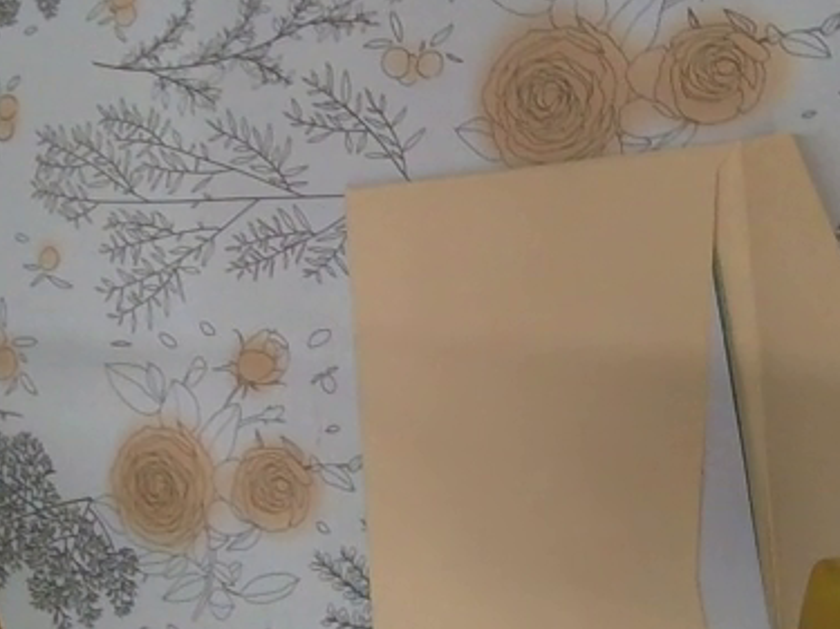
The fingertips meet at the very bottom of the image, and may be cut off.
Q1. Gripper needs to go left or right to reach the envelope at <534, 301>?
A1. It's right for the envelope at <534, 301>.

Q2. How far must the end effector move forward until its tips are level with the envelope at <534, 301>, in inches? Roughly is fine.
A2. 6 in in the pointing direction.

